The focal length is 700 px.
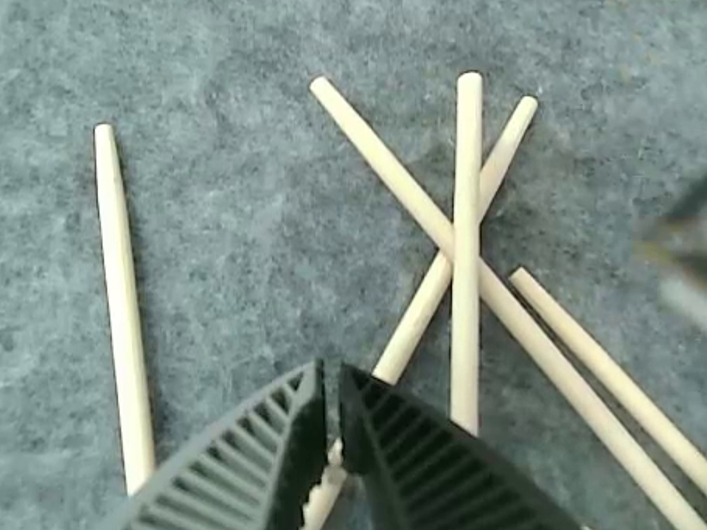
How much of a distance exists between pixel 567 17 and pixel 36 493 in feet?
0.570

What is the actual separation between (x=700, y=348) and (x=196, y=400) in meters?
0.122

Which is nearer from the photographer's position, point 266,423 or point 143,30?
point 266,423

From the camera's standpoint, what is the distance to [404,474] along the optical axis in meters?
0.098

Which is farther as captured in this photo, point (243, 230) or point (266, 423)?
point (243, 230)

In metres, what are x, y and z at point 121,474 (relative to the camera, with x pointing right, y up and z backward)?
(-0.050, -0.046, -0.156)

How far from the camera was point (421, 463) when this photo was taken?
10.0 cm

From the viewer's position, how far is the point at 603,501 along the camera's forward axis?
162 mm

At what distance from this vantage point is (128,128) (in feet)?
0.563

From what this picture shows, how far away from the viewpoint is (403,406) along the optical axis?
0.374 ft

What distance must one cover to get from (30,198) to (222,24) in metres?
0.063

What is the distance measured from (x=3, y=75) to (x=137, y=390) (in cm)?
8.3

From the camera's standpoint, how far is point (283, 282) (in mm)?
168

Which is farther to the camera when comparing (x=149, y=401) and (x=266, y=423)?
(x=149, y=401)

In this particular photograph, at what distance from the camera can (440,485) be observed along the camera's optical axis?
95mm

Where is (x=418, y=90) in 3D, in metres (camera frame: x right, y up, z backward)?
(0.017, 0.044, -0.179)

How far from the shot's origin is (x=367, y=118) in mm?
175
